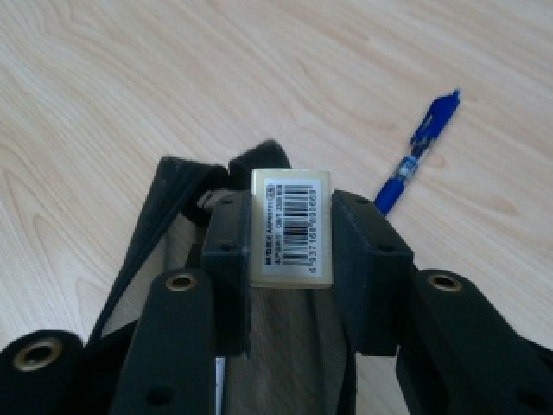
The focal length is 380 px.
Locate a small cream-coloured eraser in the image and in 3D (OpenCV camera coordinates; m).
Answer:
[291,227], at (0.004, 0.006, 0.109)

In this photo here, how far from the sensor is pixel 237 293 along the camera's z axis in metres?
0.077

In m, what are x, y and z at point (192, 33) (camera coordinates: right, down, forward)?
(-0.073, -0.151, 0.322)

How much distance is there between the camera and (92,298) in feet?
0.700

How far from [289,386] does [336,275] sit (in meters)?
0.120

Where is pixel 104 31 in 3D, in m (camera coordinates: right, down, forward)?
(-0.154, -0.157, 0.326)

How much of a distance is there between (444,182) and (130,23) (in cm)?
29.5

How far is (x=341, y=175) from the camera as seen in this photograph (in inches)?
9.87

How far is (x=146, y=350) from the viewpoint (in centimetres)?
5.4

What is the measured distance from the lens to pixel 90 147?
265 mm

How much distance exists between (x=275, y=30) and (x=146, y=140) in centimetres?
14.9

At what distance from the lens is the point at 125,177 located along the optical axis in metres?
0.252

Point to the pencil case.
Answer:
(182, 251)

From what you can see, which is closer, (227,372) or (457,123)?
(227,372)

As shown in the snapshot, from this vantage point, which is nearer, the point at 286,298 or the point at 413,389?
the point at 413,389

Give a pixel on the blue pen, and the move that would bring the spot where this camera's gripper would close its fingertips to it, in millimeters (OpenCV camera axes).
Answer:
[419, 149], offset (91, -44, 137)

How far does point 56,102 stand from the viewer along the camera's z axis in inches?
11.29

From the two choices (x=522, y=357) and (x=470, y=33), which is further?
(x=470, y=33)

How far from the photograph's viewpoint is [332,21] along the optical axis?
0.324 metres

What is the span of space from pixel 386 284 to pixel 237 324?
32 mm
